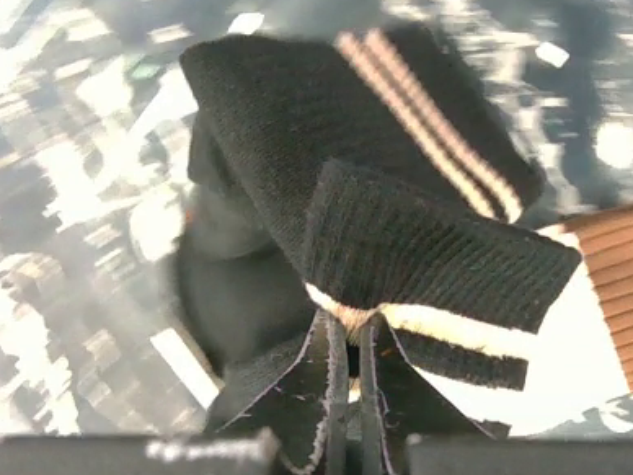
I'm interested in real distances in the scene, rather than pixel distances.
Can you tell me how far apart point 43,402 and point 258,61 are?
32.6 centimetres

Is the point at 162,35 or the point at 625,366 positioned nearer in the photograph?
the point at 625,366

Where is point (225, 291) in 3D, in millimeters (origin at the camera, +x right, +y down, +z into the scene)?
(-34, 20, 243)

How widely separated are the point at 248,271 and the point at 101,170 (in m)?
0.14

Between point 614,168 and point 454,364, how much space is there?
13.6 cm

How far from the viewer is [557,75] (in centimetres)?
23.9

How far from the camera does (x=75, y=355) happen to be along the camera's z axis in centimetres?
38.0

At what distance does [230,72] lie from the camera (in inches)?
5.91

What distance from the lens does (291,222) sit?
140 millimetres

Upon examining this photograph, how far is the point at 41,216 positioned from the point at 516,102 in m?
0.26

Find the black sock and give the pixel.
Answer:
(356, 157)

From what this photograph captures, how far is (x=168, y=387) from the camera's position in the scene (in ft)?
1.18

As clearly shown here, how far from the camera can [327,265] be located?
5.31 inches

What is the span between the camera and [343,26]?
0.27 meters

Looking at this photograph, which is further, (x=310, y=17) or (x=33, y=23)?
(x=33, y=23)

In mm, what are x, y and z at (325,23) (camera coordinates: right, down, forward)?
(4, -90, 269)

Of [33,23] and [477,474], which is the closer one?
[477,474]

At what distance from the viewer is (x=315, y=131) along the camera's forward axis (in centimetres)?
15.1
